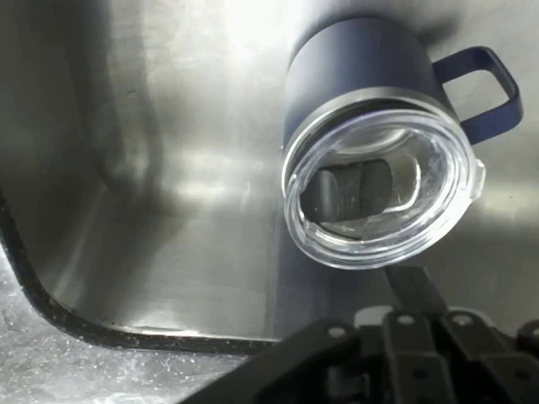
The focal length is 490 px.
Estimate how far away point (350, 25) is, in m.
0.266
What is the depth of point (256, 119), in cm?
31.6
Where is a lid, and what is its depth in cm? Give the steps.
Pixel: (384, 182)
Edge pixels: (294, 239), (465, 136)
Apparent span = sqrt((465 - 294)^2 + (239 - 136)^2) = 200 px
True span: about 9.0 cm
Depth = focal length * true span / apparent span = 490 * 9.0 / 200 = 22.1 cm
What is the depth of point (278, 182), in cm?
34.5
